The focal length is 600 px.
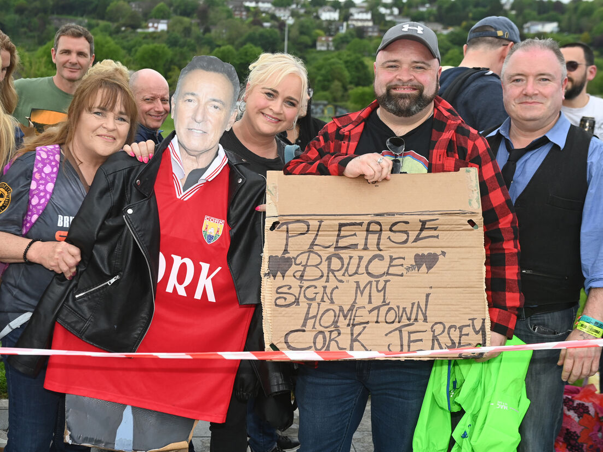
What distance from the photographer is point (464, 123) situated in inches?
104

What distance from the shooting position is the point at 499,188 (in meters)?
2.50

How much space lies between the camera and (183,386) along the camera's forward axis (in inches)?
107

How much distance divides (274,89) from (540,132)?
139 cm

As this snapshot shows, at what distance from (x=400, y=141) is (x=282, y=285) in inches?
31.3

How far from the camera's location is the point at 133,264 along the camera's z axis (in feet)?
8.32

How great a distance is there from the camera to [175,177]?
2.63 metres

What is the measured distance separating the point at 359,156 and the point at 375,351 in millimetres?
792

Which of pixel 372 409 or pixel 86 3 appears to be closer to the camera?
pixel 372 409

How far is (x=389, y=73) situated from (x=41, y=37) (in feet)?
238

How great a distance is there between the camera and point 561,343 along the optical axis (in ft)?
8.32

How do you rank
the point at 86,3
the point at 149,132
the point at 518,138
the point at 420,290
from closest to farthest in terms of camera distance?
1. the point at 420,290
2. the point at 518,138
3. the point at 149,132
4. the point at 86,3

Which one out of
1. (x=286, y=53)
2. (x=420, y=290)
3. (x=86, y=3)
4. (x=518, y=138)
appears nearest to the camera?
(x=420, y=290)

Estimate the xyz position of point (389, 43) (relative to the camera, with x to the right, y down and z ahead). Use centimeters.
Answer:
(40, -84, 274)

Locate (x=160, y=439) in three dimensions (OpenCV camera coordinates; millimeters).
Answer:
(-643, 974, 2732)

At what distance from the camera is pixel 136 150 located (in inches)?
104

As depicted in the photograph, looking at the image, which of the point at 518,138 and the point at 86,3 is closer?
the point at 518,138

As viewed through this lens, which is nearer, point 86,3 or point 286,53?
point 286,53

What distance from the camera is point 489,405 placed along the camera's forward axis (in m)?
2.61

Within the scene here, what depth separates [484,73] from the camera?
12.9 feet

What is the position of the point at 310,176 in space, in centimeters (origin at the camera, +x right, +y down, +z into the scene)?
(4, -21, 248)

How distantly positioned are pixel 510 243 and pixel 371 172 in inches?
26.6

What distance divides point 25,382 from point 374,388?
5.14ft
